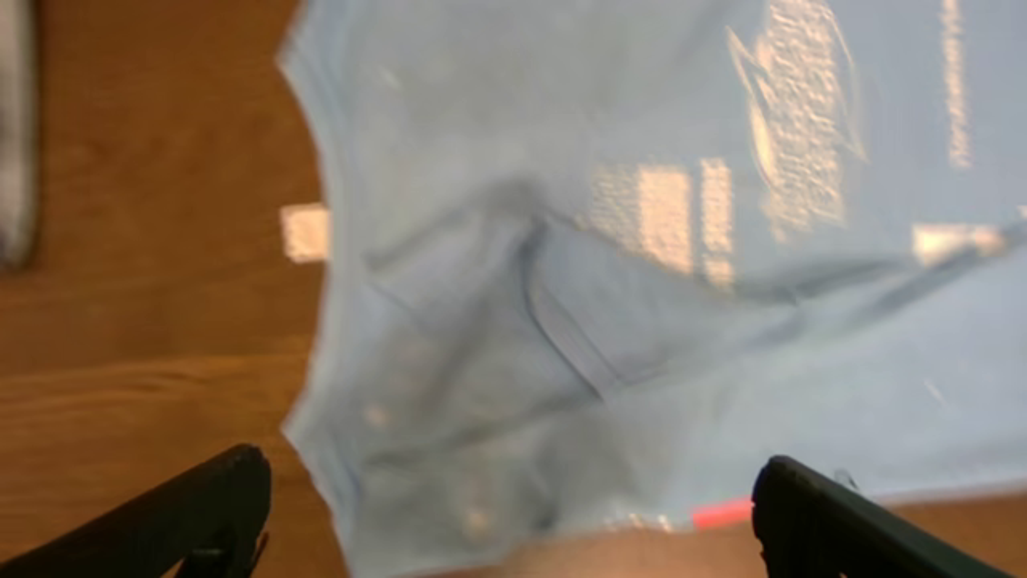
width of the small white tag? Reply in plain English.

25 mm

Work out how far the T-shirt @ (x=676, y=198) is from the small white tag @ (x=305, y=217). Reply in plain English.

I'd say 193 mm.

